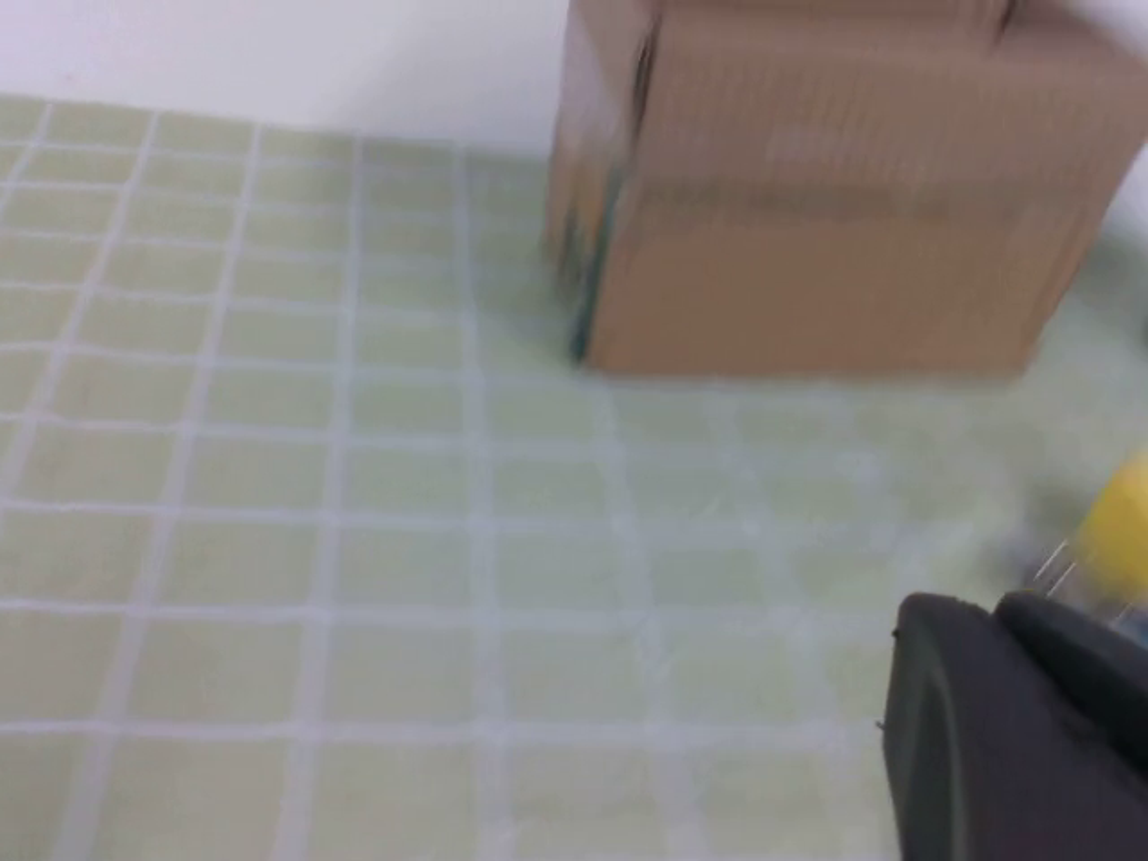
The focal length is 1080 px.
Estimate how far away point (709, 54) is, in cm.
34.9
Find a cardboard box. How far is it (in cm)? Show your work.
Position in the image: (786, 198)
Edge pixels: (551, 184), (1106, 202)
Apparent size = sqrt((1106 - 551)^2 + (202 - 184)^2) = 555 px
Actual size ≈ 21.8 cm
Depth = focal length * actual size / apparent size = 1080 * 21.8 / 555 = 42.4 cm
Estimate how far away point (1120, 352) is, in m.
0.509
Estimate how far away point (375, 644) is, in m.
0.310
